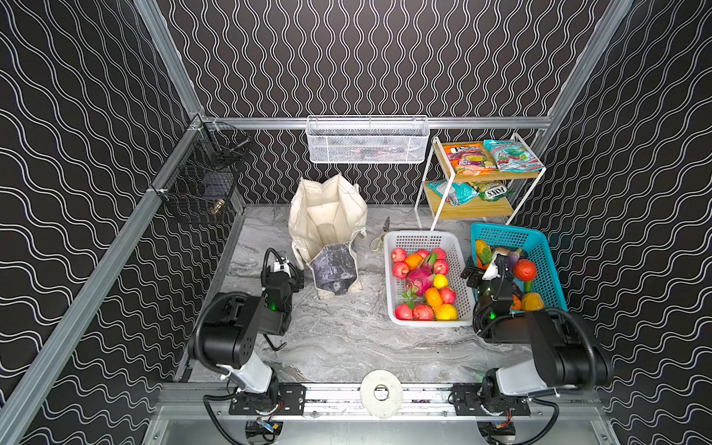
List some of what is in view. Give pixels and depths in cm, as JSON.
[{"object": "teal white snack bag", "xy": [459, 193], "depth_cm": 101.0}, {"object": "orange snack bag", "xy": [467, 160], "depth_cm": 84.1}, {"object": "green candy bag", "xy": [490, 191], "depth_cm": 101.9}, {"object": "white wooden two-tier shelf", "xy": [483, 177], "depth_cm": 83.8}, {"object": "green pink snack bag", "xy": [510, 156], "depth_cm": 86.2}]
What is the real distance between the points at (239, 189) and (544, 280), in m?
1.22
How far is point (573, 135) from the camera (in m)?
0.88
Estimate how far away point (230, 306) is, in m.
0.55
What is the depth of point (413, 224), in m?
1.17
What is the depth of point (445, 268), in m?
0.96
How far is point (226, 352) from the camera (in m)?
0.46
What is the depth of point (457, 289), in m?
0.92
